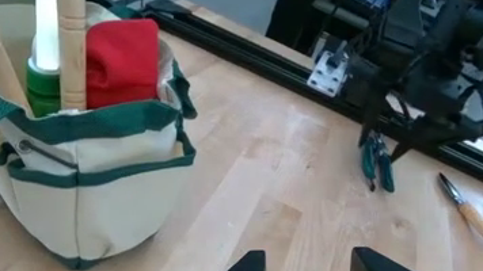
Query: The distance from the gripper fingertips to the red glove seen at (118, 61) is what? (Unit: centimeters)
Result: 25.0 cm
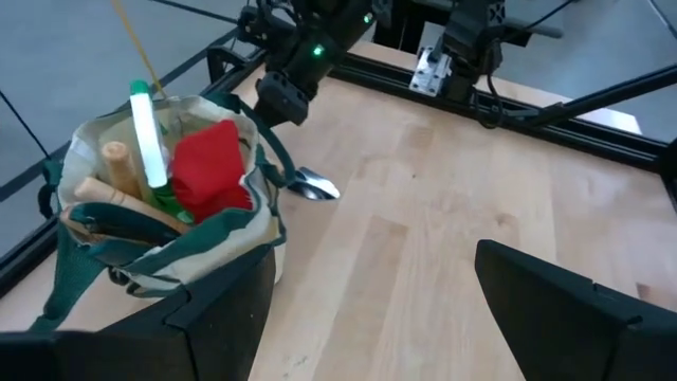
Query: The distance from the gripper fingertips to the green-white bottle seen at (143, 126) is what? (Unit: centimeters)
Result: 23.4 cm
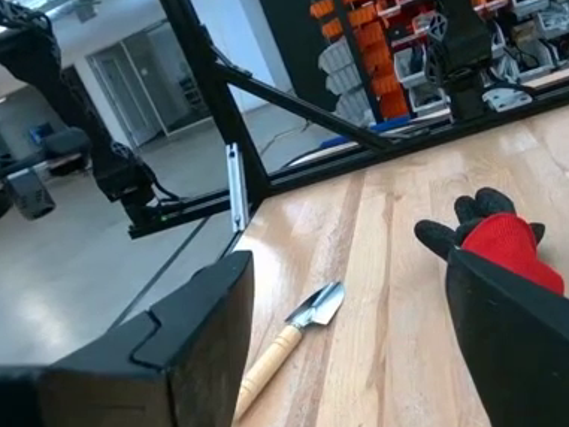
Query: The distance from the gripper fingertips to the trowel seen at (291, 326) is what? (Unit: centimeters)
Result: 33.0 cm
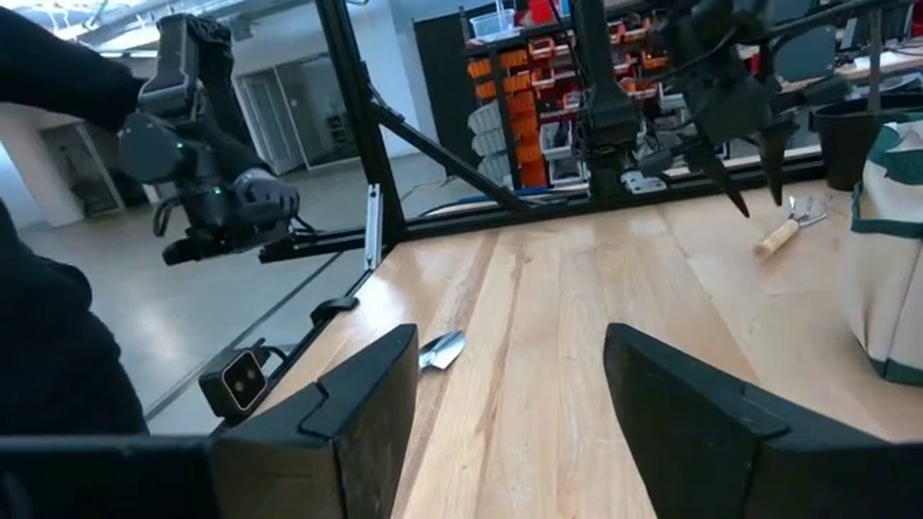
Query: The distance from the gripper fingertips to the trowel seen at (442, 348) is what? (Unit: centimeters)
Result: 35.5 cm
